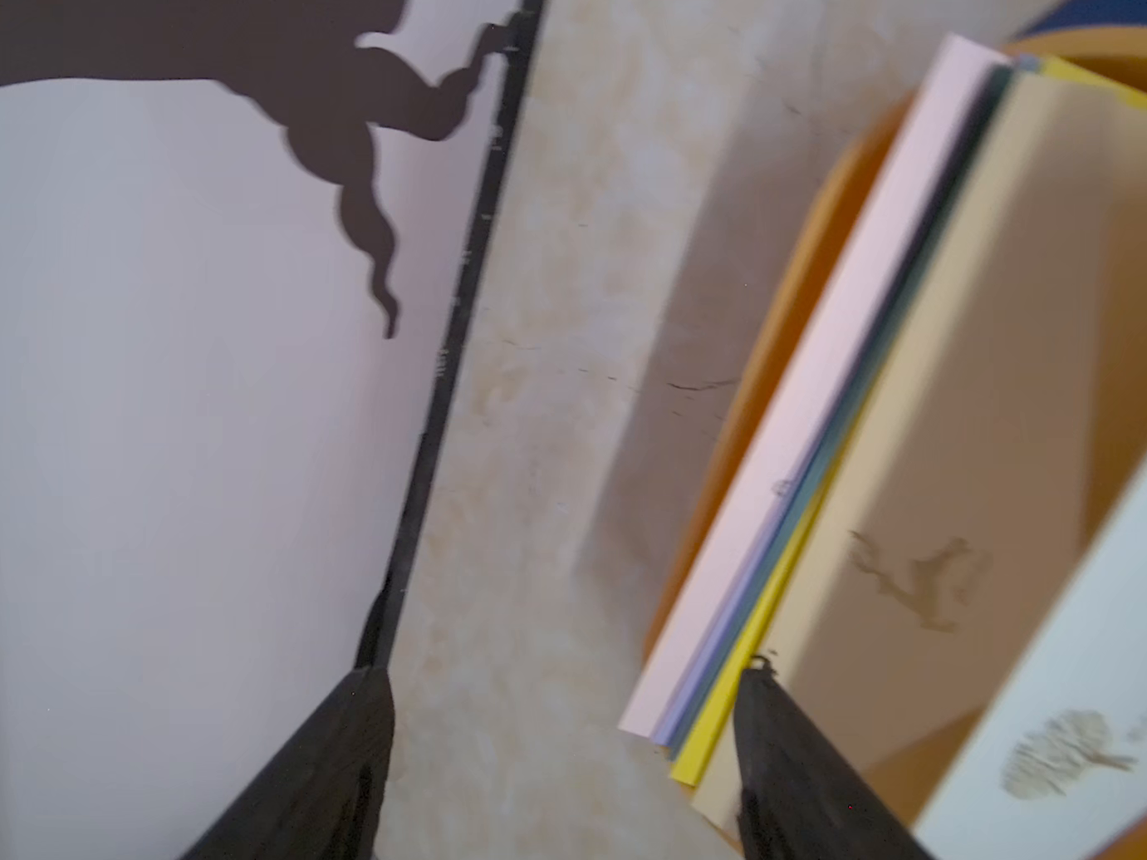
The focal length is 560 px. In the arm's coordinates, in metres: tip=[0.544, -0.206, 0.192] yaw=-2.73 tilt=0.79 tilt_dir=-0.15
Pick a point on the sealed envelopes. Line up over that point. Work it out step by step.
Sealed envelopes: pixel (952, 473)
Where the gripper would land: (757, 542)
Gap right in the image: about 0.047 m
Gap up in the image: about 0.028 m
Image right, in the arm's axes = (cos(yaw), sin(yaw)) = (cos(-2.73), sin(-2.73)) = (-0.916, -0.400)
Image up, in the arm's axes = (-sin(yaw), cos(yaw)) = (0.400, -0.916)
Move = gap right * image right + gap up * image up = 0.047 * (-0.916, -0.400) + 0.028 * (0.400, -0.916) = (-0.032, -0.044) m
New position = tip + move = (0.544, -0.206) + (-0.032, -0.044) = (0.512, -0.250) m
Length of the move = sqrt((-0.032)^2 + (-0.044)^2) = 0.054 m
Lined up before the move (within 0.02 m)? 0.054 >= 0.02, so no
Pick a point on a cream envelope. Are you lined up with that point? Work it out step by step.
Cream envelope: pixel (1022, 395)
Where the gripper would land: (757, 542)
Gap right in the image: about 0.059 m
Gap up in the image: about 0.046 m
Image right, in the arm's axes = (cos(yaw), sin(yaw)) = (cos(-2.73), sin(-2.73)) = (-0.916, -0.400)
Image up, in the arm's axes = (-sin(yaw), cos(yaw)) = (0.400, -0.916)
Move = gap right * image right + gap up * image up = 0.059 * (-0.916, -0.400) + 0.046 * (0.400, -0.916) = (-0.036, -0.066) m
New position = tip + move = (0.544, -0.206) + (-0.036, -0.066) = (0.508, -0.272) m
Length of the move = sqrt((-0.036)^2 + (-0.066)^2) = 0.075 m
Lined up (within 0.02 m)? 0.075 >= 0.02, so no
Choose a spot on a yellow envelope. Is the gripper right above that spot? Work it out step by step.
Yellow envelope: pixel (715, 715)
Where the gripper would land: (757, 542)
Gap right in the image: about -0.013 m
Gap up in the image: about -0.058 m
Image right, in the arm's axes = (cos(yaw), sin(yaw)) = (cos(-2.73), sin(-2.73)) = (-0.916, -0.400)
Image up, in the arm's axes = (-sin(yaw), cos(yaw)) = (0.400, -0.916)
Move = gap right * image right + gap up * image up = -0.013 * (-0.916, -0.400) + (-0.058) * (0.400, -0.916) = (-0.011, 0.058) m
New position = tip + move = (0.544, -0.206) + (-0.011, 0.058) = (0.533, -0.148) m
Length of the move = sqrt((-0.011)^2 + 0.058^2) = 0.059 m
Lined up (within 0.02 m)? 0.059 >= 0.02, so no
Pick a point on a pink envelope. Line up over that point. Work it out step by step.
Pink envelope: pixel (822, 395)
Where the gripper would land: (757, 542)
Gap right in the image: about 0.017 m
Gap up in the image: about 0.043 m
Image right, in the arm's axes = (cos(yaw), sin(yaw)) = (cos(-2.73), sin(-2.73)) = (-0.916, -0.400)
Image up, in the arm's axes = (-sin(yaw), cos(yaw)) = (0.400, -0.916)
Move = gap right * image right + gap up * image up = 0.017 * (-0.916, -0.400) + 0.043 * (0.400, -0.916) = (0.002, -0.046) m
New position = tip + move = (0.544, -0.206) + (0.002, -0.046) = (0.546, -0.252) m
Length of the move = sqrt(0.002^2 + (-0.046)^2) = 0.046 m
Lined up before the move (within 0.02 m)? 0.046 >= 0.02, so no
